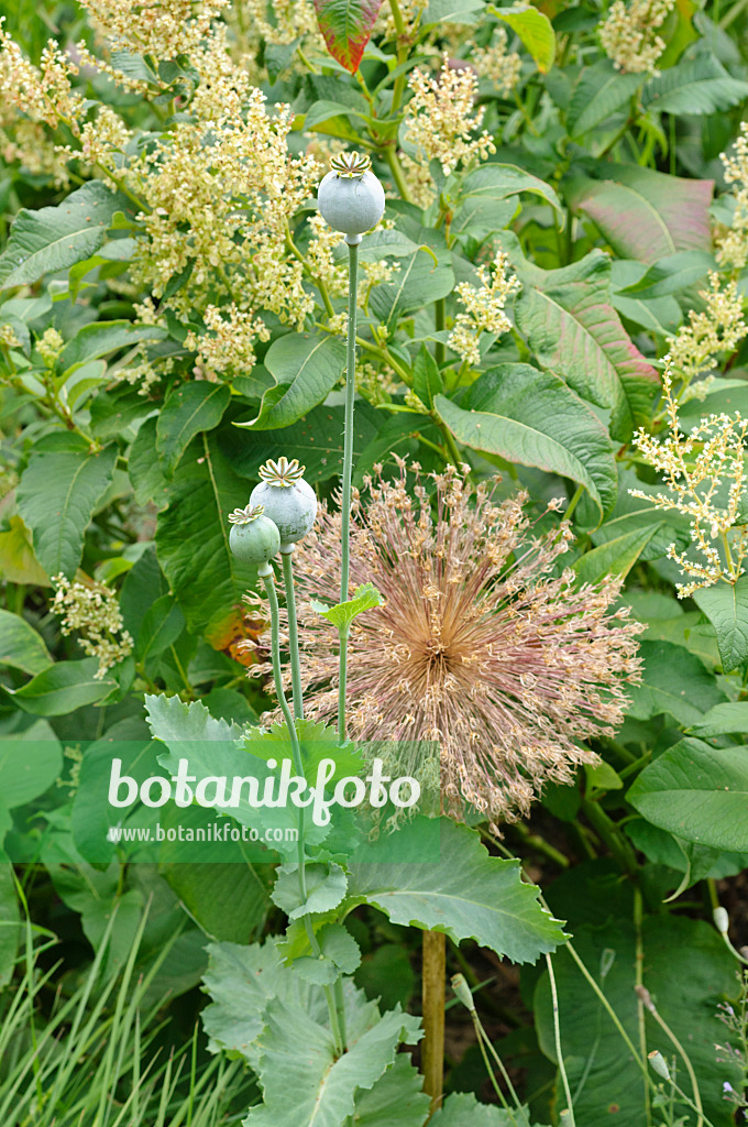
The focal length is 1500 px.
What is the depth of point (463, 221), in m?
1.228
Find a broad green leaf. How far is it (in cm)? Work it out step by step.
Location: (459, 893)
Endpoints: (355, 865), (562, 933)
Size in pixels = sqrt((562 - 355)^2 + (933 - 865)^2) = 218 px
Physical size ≈ 14.2 cm
Depth = focal length * physical size / size in pixels = 1500 * 14.2 / 218 = 97.7 cm
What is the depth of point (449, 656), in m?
1.063
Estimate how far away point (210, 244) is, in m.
1.129
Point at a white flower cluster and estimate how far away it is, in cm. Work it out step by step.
Location: (447, 116)
Endpoints: (442, 55), (457, 166)
Size in pixels = sqrt((457 - 442)^2 + (166 - 55)^2) = 112 px
Physical size ≈ 8.6 cm
Depth = focal length * physical size / size in pixels = 1500 * 8.6 / 112 = 115.2 cm
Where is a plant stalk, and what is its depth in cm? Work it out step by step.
Location: (347, 473)
Endpoints: (342, 740), (352, 234)
Size in pixels = sqrt((352 - 342)^2 + (740 - 234)^2) = 506 px
Physical size ≈ 29.3 cm
Depth = focal length * physical size / size in pixels = 1500 * 29.3 / 506 = 86.9 cm
